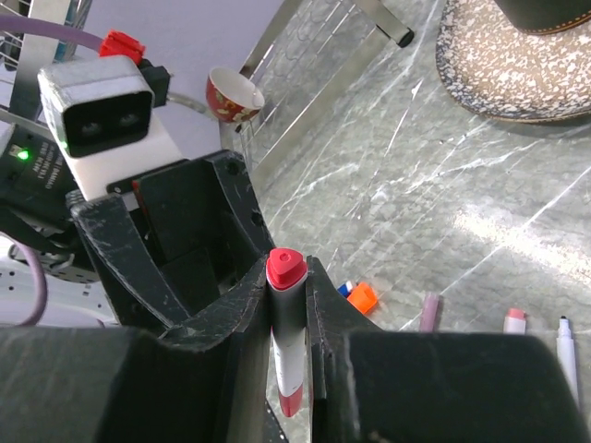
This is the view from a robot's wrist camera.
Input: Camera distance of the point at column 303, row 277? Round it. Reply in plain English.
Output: I'd say 11 cm.
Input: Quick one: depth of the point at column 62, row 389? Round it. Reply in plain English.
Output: Estimated at 3 cm.
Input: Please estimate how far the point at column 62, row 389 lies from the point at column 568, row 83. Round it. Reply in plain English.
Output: About 35 cm apart.
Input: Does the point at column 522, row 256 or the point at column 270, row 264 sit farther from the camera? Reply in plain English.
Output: The point at column 522, row 256, by depth.
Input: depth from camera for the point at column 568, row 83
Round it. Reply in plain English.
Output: 27 cm from the camera.
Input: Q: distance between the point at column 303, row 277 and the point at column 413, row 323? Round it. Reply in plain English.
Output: Roughly 24 cm.
